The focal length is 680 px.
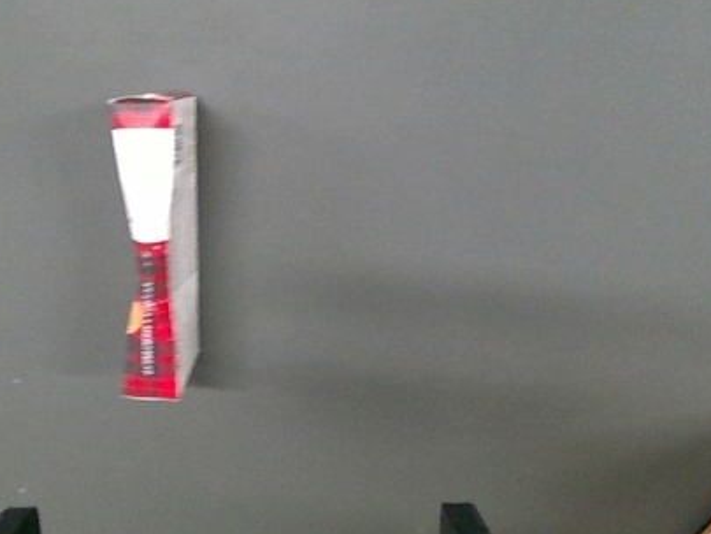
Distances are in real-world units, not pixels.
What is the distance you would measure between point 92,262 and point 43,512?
0.253 meters

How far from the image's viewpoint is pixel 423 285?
22.17 inches

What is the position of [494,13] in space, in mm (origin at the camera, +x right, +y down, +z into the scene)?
(99, -184, 514)

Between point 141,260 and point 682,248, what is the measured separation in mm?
416

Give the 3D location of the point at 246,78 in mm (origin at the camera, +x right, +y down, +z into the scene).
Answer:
(-84, -143, 516)

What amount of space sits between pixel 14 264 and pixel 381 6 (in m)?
0.358

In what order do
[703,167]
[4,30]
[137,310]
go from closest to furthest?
[137,310] → [4,30] → [703,167]

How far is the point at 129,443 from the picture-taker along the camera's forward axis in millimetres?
590

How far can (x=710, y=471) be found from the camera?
61.5 centimetres

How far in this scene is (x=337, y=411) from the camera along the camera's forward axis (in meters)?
0.590

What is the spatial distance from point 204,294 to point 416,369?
0.190 metres

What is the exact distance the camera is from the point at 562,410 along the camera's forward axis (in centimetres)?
59.6

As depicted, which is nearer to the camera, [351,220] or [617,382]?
[351,220]

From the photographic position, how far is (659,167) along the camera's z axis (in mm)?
547

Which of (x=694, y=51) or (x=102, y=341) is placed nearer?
(x=694, y=51)

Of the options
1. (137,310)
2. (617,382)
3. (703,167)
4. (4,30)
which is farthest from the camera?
(617,382)

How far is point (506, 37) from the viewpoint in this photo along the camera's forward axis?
51.8 centimetres

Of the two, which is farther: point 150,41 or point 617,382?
point 617,382

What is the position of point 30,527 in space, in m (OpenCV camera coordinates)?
(-0.068, 0.055, 0.134)

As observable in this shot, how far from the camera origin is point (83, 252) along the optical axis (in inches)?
21.44

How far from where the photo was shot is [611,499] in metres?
0.619

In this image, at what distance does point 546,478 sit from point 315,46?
1.362ft

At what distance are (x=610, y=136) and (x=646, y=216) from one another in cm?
7.1
